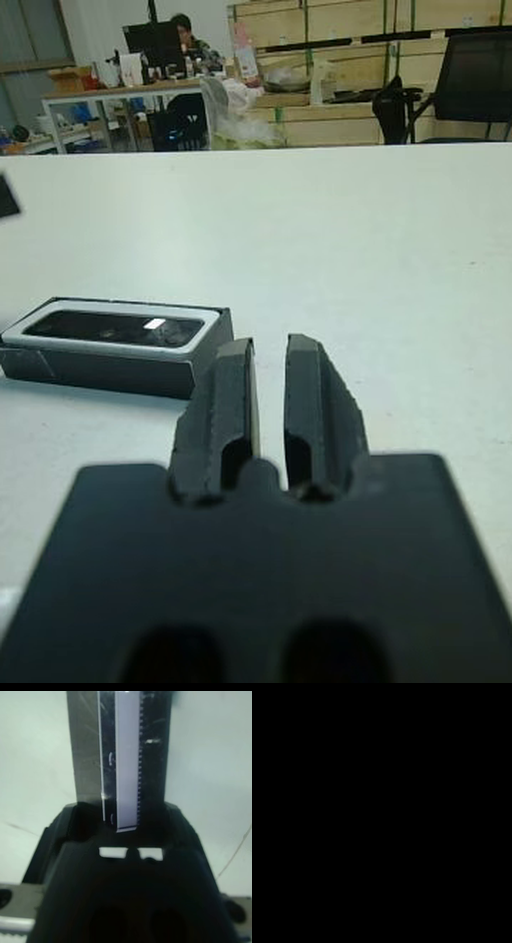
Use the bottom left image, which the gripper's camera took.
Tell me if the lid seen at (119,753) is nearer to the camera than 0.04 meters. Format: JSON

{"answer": false}

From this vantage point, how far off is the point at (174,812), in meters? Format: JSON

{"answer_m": 0.097}

